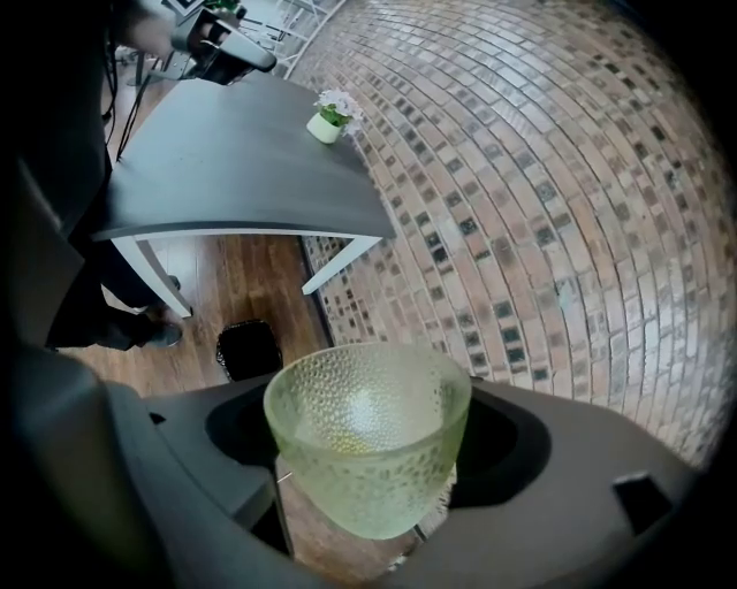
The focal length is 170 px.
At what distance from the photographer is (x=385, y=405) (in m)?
0.102

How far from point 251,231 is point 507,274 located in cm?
63.6

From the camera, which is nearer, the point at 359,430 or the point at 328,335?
the point at 359,430

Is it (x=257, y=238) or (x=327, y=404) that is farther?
(x=257, y=238)

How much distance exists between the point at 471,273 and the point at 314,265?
910 mm

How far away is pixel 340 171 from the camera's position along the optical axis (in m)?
0.539

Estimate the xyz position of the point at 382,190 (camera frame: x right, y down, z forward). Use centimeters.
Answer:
(5.3, -39.6, 63.8)

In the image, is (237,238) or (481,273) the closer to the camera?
(481,273)

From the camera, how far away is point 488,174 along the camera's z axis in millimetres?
379

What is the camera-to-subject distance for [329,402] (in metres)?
0.100

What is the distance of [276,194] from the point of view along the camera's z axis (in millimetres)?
341

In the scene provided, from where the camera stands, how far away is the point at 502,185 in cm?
36.2

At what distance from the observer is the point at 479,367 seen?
0.478 metres

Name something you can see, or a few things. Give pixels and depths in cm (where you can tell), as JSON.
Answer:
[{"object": "pale green dimpled glass cup", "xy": [370, 443]}, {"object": "bin", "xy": [249, 350], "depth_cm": 66.1}]

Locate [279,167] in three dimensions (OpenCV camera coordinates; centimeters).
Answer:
(-23.6, -31.9, 36.8)

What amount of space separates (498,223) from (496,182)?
0.119 m

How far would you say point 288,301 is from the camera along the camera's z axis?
3.373ft

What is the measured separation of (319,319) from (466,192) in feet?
3.419
